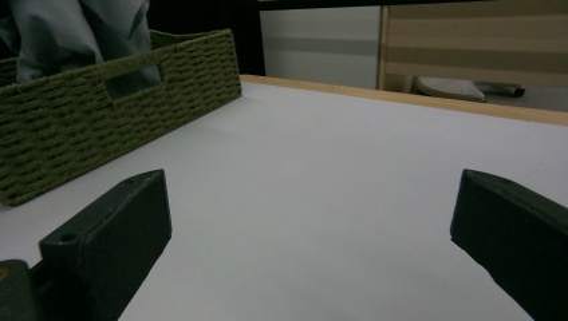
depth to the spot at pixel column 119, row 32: 39 centimeters
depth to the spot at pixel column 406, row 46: 138 centimeters
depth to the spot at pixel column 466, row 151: 32 centimeters
